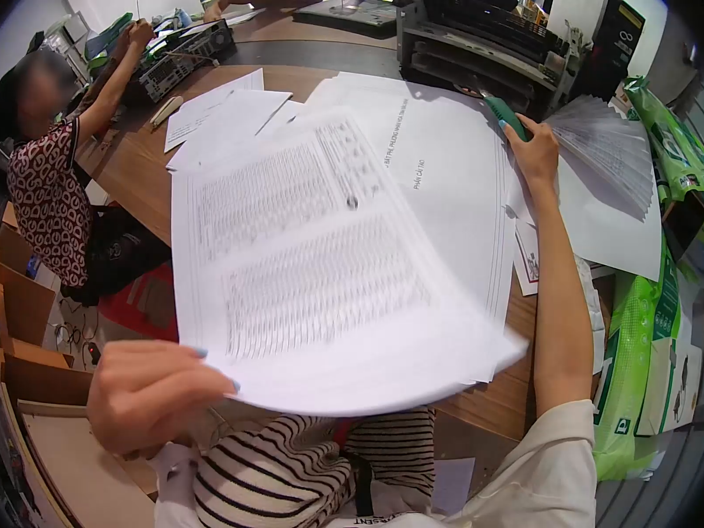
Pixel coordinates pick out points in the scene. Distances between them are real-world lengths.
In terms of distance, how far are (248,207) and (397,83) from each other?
32.7cm

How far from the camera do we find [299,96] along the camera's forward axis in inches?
15.51

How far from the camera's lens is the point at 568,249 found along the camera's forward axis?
0.229 meters

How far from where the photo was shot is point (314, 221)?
29.5 centimetres

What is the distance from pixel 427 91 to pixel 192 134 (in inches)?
16.63

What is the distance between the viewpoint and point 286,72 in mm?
432

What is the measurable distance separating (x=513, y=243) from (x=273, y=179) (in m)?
0.303

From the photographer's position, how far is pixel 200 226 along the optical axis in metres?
0.317

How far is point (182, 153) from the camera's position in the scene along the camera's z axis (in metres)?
0.374

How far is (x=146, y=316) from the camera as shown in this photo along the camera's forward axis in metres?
0.941

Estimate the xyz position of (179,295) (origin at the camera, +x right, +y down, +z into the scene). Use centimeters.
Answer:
(-21.1, 3.8, 28.4)

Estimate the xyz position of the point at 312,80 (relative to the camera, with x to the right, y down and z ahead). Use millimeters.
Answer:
(-68, -335, 409)

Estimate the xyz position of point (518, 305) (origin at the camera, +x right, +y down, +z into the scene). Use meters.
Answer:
(0.178, 0.043, 0.250)

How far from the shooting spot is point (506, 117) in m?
0.307

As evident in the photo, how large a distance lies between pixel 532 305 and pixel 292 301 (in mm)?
257

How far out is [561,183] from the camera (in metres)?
0.288

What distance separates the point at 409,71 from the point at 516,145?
254 millimetres
